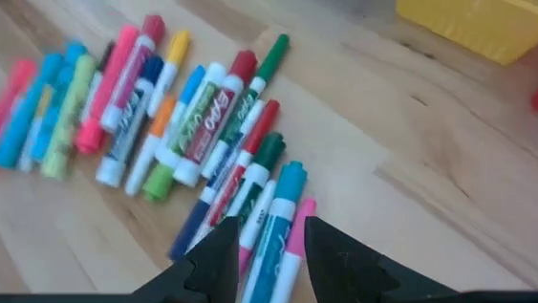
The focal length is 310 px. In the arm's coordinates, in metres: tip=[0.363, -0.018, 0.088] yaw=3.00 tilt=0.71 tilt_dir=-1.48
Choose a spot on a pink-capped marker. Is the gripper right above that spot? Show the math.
Pink-capped marker: pixel (292, 257)
Going straight down, the gripper lands at: (288, 250)
Gap right in the picture ≈ 0.004 m
Gap up in the picture ≈ -0.005 m
Picture right, in the arm's axes = (cos(yaw), sin(yaw)) = (cos(3.00), sin(3.00)) = (-0.990, 0.141)
Picture up, in the arm's axes = (-sin(yaw), cos(yaw)) = (-0.141, -0.990)
Move = gap right × picture right + gap up × picture up = 0.004 × (-0.990, 0.141) + (-0.005) × (-0.141, -0.990) = (-0.003, 0.006) m
New position = tip + move = (0.363, -0.018) + (-0.003, 0.006) = (0.360, -0.012) m
Length of the move = √((-0.003)² + 0.006²) = 0.007 m
Lined up (within 0.02 m)? 0.007 < 0.02, so yes
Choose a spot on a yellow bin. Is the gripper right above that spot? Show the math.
Yellow bin: pixel (499, 27)
Going straight down, the gripper lands at: (288, 250)
Gap right in the picture ≈ 0.138 m
Gap up in the picture ≈ 0.132 m
Picture right, in the arm's axes = (cos(yaw), sin(yaw)) = (cos(3.00), sin(3.00)) = (-0.990, 0.141)
Picture up, in the arm's axes = (-sin(yaw), cos(yaw)) = (-0.141, -0.990)
Move = gap right × picture right + gap up × picture up = 0.138 × (-0.990, 0.141) + 0.132 × (-0.141, -0.990) = (-0.155, -0.111) m
New position = tip + move = (0.363, -0.018) + (-0.155, -0.111) = (0.208, -0.129) m
Length of the move = √((-0.155)² + (-0.111)²) = 0.191 m
Lined up (within 0.02 m)? 0.191 ≥ 0.02, so no
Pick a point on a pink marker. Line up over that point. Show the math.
Pink marker: pixel (152, 30)
Going straight down, the gripper lands at: (288, 250)
Gap right in the picture ≈ -0.115 m
Gap up in the picture ≈ 0.199 m
Picture right, in the arm's axes = (cos(yaw), sin(yaw)) = (cos(3.00), sin(3.00)) = (-0.990, 0.141)
Picture up, in the arm's axes = (-sin(yaw), cos(yaw)) = (-0.141, -0.990)
Move = gap right × picture right + gap up × picture up = -0.115 × (-0.990, 0.141) + 0.199 × (-0.141, -0.990) = (0.086, -0.213) m
New position = tip + move = (0.363, -0.018) + (0.086, -0.213) = (0.449, -0.231) m
Length of the move = √(0.086² + (-0.213)²) = 0.230 m
Lined up already (within 0.02 m)? 0.230 ≥ 0.02, so no
